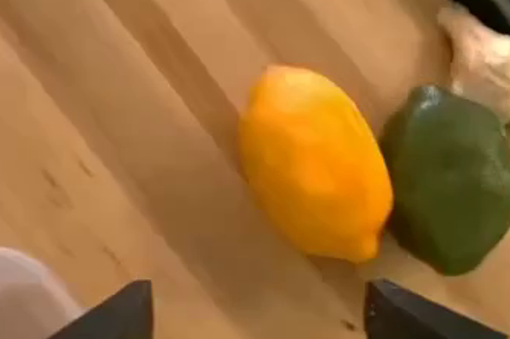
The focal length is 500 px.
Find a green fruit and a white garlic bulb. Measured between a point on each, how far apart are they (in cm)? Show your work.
Green fruit: at (445, 144), depth ≈ 18.7 cm
White garlic bulb: at (503, 75), depth ≈ 20.6 cm
Difference across the image ≈ 4.6 cm
Depth difference = 20.6 - 18.7 = 1.9 cm
Distance = sqrt(difference across the image^2 + depth difference^2) = sqrt(4.6^2 + 1.9^2) = 5.0 cm
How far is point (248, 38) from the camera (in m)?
0.22
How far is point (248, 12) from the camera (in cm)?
21.8
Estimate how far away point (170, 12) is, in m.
0.21
